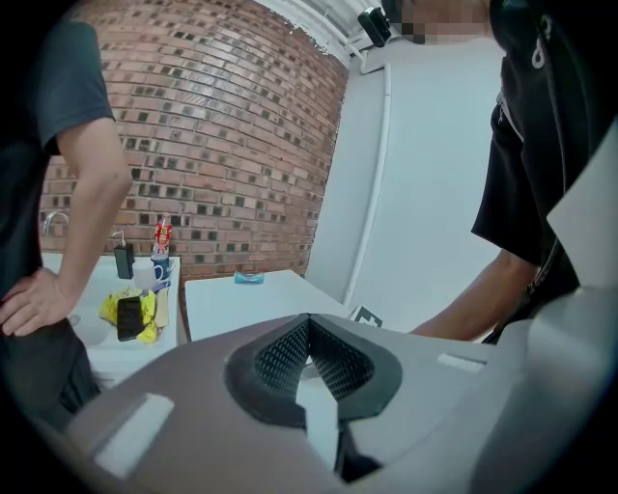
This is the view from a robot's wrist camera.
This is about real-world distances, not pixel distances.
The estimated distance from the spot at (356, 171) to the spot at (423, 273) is 69.9 cm.
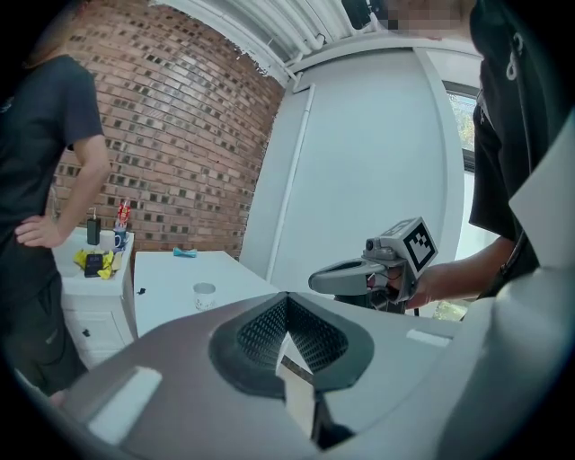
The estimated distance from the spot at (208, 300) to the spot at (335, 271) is 42.0 cm.
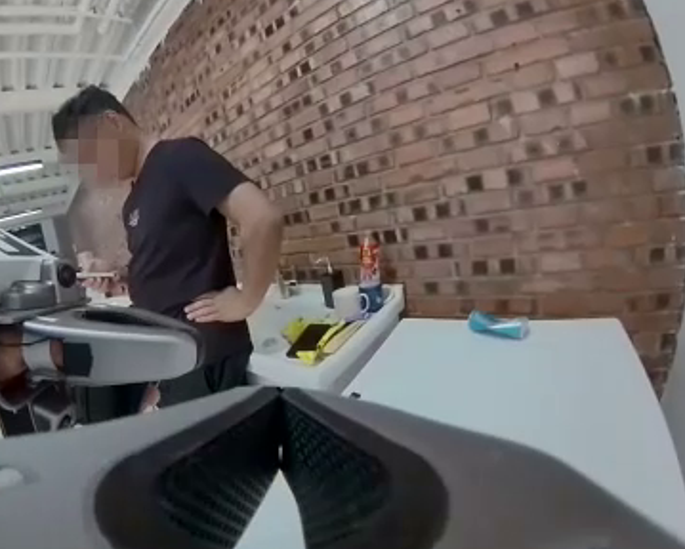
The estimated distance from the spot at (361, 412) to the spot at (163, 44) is 220.9 cm.
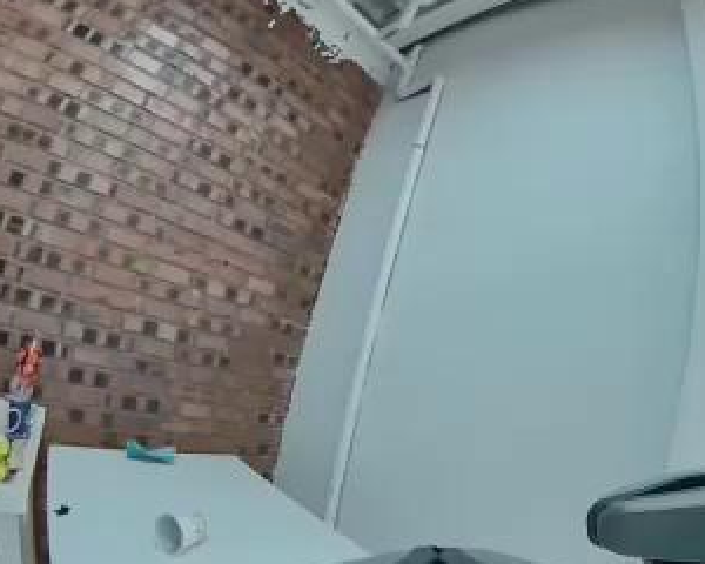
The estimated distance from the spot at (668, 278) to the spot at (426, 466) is 76.6 cm.
